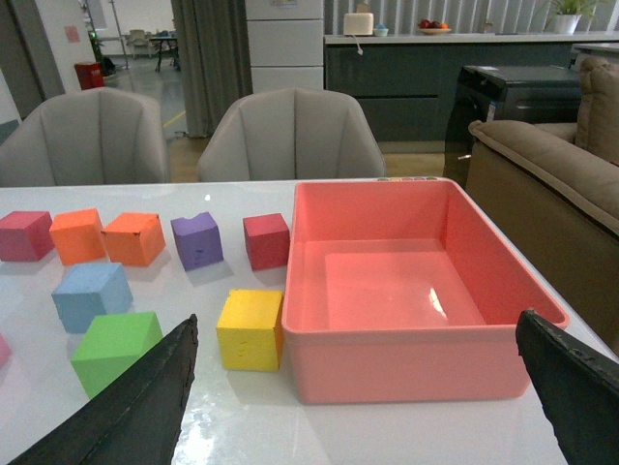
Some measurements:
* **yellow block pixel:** (251, 328)
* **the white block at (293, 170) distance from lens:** can't see any white block
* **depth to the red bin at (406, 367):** 34.4 cm
